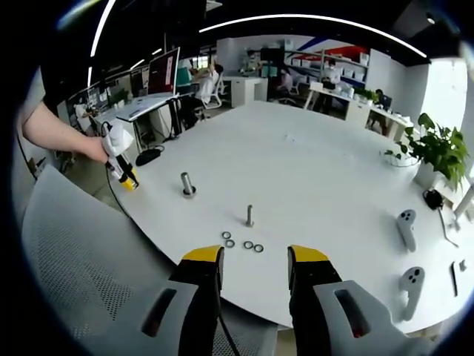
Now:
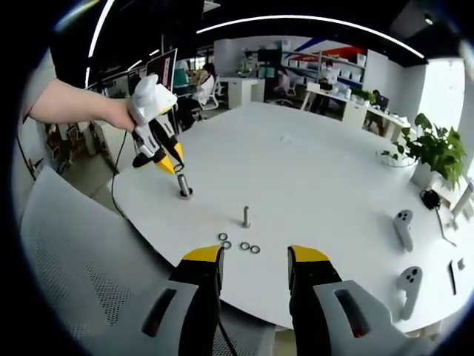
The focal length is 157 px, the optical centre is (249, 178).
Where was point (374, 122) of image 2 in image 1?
[377, 121]
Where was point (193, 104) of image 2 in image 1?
[196, 103]
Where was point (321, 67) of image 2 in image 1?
[323, 66]
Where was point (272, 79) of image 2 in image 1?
[275, 78]
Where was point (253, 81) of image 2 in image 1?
[256, 80]
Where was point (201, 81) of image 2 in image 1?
[203, 80]
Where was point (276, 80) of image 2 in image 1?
[279, 79]
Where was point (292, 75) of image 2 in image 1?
[295, 74]
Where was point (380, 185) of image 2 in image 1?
[382, 185]
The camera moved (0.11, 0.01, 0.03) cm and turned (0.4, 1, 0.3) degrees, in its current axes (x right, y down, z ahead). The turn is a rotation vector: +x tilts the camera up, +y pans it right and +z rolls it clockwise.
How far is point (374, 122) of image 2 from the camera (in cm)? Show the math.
Same point in image 1: (377, 121)
Lens distortion: too large to triangulate
Estimated depth ≈ 273.6 cm
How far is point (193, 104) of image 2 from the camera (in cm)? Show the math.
Same point in image 1: (196, 103)
Lens distortion: too large to triangulate
Estimated depth ≈ 232.9 cm
